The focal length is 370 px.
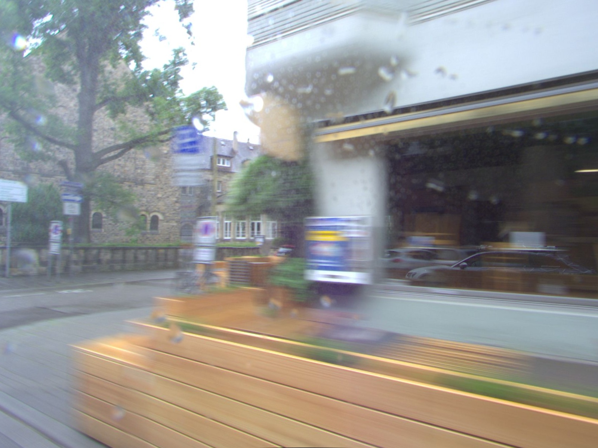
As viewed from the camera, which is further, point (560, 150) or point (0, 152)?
point (0, 152)

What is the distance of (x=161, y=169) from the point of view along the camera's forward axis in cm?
3546

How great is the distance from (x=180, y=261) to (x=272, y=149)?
1637cm

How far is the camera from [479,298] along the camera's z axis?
5.02 meters

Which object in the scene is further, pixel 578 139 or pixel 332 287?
pixel 578 139

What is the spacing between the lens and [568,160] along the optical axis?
9826 mm

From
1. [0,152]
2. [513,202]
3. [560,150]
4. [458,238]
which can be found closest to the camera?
[560,150]

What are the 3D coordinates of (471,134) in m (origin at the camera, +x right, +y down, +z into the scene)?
(2.67, -1.33, 5.65)

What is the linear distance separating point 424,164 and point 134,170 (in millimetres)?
29695

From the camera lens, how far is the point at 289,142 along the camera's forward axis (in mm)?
6249

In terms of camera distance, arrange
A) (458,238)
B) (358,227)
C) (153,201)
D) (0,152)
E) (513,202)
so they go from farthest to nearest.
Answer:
(153,201) > (0,152) > (458,238) > (513,202) > (358,227)

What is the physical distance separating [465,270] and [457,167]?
312 centimetres

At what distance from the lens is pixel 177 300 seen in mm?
9757

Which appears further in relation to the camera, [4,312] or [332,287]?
[4,312]

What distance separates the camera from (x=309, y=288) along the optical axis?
6.12 meters

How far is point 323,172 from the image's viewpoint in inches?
254

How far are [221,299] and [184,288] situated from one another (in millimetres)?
1133

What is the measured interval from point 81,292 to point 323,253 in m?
8.52

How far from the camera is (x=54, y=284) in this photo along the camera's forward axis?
12.9 m

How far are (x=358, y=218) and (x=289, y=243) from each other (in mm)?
2863

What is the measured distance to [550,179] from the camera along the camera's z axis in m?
8.53

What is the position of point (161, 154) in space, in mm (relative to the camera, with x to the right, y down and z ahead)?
(-13193, -6413, 35521)

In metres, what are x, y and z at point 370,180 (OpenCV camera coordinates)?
(1.17, -0.68, 5.94)
